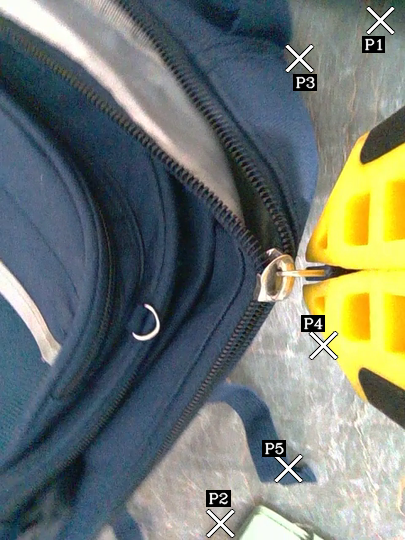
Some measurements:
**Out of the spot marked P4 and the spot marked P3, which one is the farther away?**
My answer is the spot marked P4.

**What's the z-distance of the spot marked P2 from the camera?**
It's about 29 centimeters away.

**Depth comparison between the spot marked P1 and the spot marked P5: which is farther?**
The spot marked P5, I'd say.

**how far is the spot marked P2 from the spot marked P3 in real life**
The distance is about 35 centimeters.

